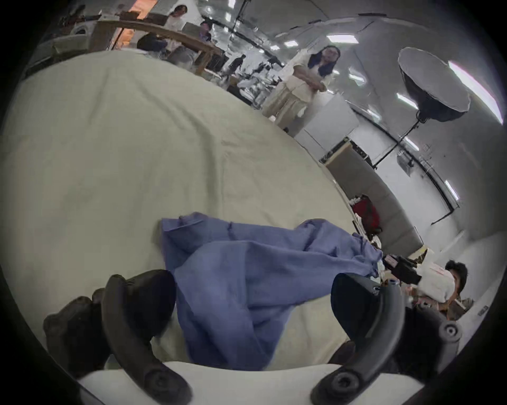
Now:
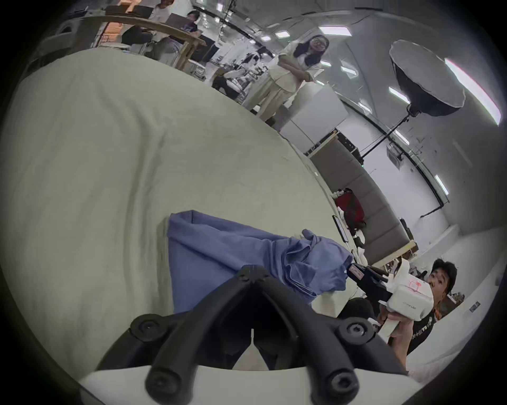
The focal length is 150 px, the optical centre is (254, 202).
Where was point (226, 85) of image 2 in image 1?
[240, 94]
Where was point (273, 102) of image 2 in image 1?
[289, 112]
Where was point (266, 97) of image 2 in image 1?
[283, 107]
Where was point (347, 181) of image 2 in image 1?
[362, 188]
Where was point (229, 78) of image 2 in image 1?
[242, 88]
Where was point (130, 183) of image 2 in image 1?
[198, 177]
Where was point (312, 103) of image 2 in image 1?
[323, 112]
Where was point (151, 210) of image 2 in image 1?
[224, 204]
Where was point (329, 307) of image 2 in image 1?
hidden
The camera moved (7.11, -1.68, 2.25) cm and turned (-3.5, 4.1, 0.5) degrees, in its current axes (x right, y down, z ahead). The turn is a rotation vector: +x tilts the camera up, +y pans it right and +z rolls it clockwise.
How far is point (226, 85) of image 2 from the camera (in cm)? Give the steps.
In image 1: (240, 94)
Lens distortion: too large to triangulate
Estimated depth ≈ 262.4 cm
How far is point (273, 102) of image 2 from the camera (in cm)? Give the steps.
In image 1: (289, 112)
Lens distortion: too large to triangulate
Estimated depth ≈ 129.6 cm
